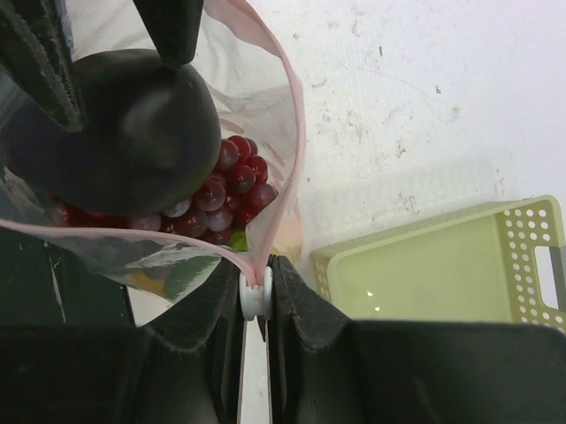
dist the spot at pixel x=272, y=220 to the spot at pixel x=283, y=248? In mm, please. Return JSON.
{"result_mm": 302}
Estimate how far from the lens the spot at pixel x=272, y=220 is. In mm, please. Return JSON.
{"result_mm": 134}
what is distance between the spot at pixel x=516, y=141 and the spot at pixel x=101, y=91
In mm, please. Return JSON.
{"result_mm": 558}
